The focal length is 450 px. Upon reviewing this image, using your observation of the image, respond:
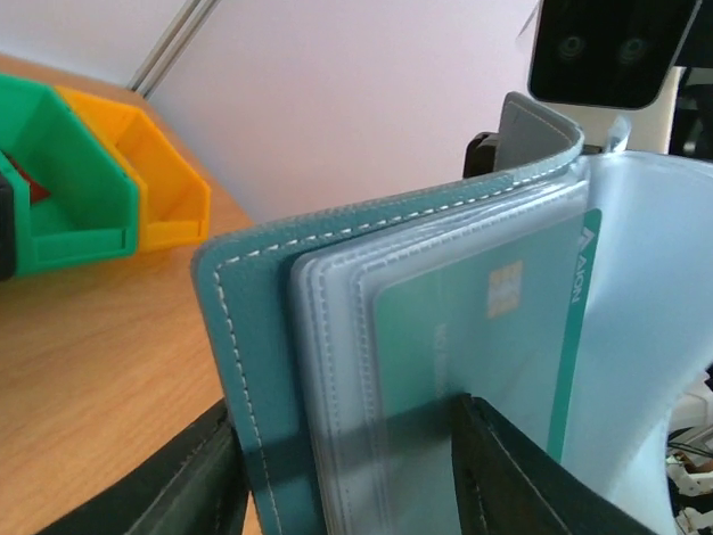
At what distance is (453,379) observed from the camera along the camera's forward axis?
0.094m

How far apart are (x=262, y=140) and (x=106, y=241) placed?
41.7cm

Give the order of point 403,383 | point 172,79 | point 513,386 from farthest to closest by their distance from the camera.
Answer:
1. point 172,79
2. point 513,386
3. point 403,383

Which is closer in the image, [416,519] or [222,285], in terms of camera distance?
[222,285]

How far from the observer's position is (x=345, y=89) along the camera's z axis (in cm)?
71.5

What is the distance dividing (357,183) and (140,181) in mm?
378

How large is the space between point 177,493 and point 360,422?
0.034 m

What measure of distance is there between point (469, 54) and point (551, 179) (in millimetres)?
650

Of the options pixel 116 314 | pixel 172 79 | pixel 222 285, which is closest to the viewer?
pixel 222 285

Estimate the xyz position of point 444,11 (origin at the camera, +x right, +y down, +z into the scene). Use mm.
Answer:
(131, -381, 658)

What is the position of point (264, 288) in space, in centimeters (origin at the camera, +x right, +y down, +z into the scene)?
(-1.4, 0.3, 6.7)

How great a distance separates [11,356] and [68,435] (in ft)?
0.227

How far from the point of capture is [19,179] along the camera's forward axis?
0.313m

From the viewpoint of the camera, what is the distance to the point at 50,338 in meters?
0.337

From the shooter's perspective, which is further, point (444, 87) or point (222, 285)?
point (444, 87)

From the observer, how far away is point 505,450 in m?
0.069

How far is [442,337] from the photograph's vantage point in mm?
87

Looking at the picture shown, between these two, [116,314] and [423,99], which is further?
[423,99]

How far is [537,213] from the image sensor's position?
0.306 feet

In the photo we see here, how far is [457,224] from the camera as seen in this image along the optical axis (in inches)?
3.21

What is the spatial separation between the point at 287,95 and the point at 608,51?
0.667m

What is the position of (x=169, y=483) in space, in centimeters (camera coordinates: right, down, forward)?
(-2.5, 2.9, 6.0)

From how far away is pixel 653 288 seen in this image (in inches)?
4.59
